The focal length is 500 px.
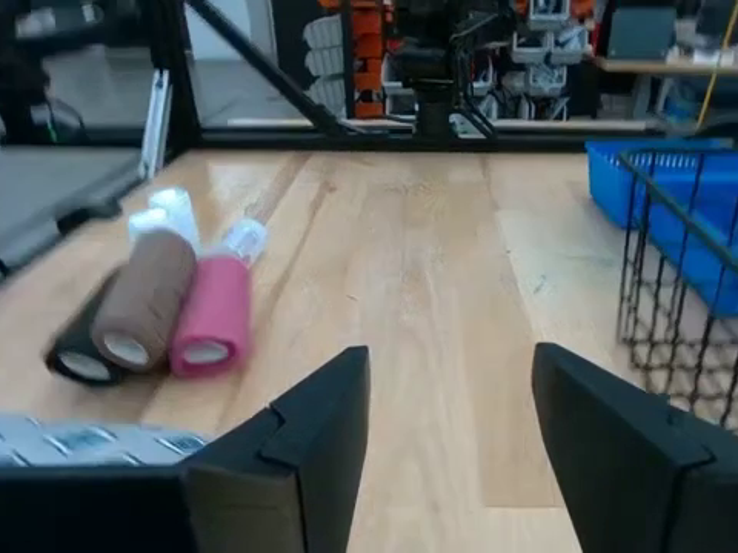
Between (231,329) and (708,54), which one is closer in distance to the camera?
(231,329)

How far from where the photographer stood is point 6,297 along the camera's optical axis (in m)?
0.407

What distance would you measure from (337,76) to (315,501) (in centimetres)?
291.1

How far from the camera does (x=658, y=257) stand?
17.01 inches

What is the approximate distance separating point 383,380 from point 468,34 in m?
0.483

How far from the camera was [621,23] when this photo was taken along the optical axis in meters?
1.917

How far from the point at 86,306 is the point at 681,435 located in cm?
33.9

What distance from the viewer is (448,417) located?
27.8 centimetres

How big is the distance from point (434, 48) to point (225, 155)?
0.326 m

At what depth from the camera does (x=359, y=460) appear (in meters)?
0.091

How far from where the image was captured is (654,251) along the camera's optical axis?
0.442m

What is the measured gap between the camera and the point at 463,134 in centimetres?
71.0

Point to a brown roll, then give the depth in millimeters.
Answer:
(146, 300), 303 millimeters

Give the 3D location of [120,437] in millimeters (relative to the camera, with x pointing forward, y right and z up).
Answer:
(228, -111, -72)

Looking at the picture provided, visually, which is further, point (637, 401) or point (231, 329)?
point (231, 329)

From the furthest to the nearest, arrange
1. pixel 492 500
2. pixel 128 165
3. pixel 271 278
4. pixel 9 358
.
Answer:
pixel 128 165 > pixel 271 278 > pixel 9 358 > pixel 492 500

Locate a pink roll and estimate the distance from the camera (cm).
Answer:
[212, 315], 31.6 cm

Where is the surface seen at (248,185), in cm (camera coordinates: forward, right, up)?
(61.3, -14.5, 11.2)

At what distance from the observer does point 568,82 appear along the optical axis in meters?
2.137
